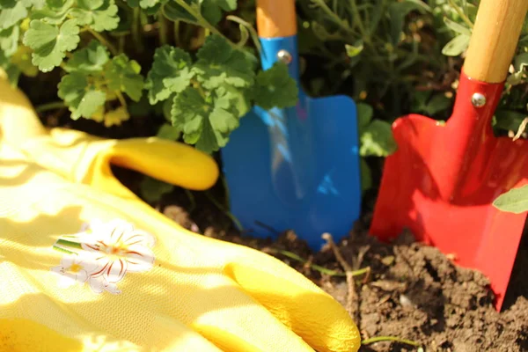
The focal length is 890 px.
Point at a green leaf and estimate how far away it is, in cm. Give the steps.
Location: (204, 119)
Edge pixels: (172, 103), (231, 131)
Size in the image = sqrt((231 - 172)**2 + (131 - 103)**2) = 65 px
True size ~ 4.0 cm
Distance from the camera = focal length * true size / size in the image = 890 * 4.0 / 65 = 54.8 cm
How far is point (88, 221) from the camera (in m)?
0.547
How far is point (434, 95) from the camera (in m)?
0.618
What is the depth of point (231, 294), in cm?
51.1
